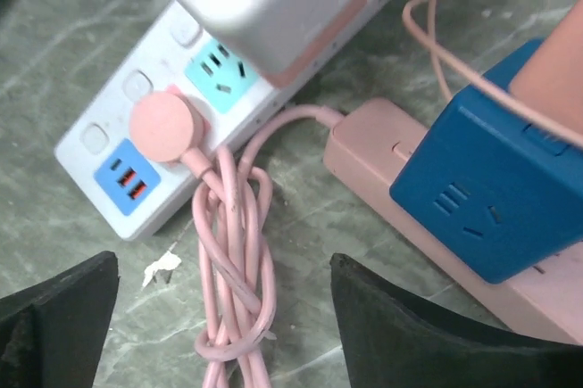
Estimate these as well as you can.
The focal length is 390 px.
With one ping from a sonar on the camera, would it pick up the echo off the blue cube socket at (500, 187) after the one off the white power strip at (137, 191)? no
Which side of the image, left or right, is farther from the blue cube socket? left
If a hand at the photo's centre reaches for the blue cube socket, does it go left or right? right
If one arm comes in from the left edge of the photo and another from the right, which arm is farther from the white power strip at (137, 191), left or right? right
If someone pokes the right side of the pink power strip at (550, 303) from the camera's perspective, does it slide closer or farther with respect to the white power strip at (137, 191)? closer
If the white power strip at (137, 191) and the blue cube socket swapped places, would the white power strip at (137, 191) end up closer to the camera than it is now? yes
